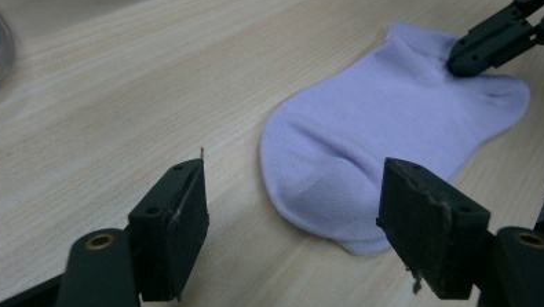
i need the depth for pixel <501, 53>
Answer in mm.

About 177 millimeters from the camera.

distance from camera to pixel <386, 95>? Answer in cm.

Somewhere near 17.9 centimeters.

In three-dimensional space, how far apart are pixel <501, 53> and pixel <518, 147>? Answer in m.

About 0.065 meters apart.

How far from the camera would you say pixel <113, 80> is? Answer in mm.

It's roughly 136 millimeters from the lens.

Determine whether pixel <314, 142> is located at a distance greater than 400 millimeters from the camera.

No

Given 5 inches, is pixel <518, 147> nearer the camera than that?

No

